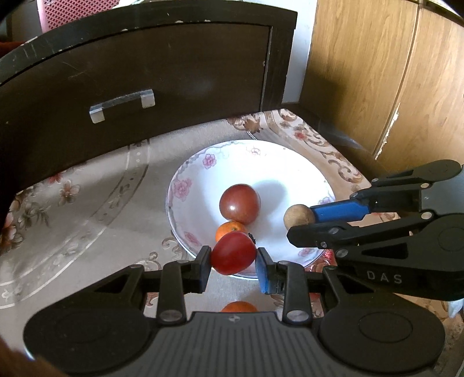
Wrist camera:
Between the white floral plate and the small red tomato at (234, 251), the one that comes first in depth is the small red tomato.
A gripper closing on the small red tomato at (234, 251) needs an opening of about 0.033 m.
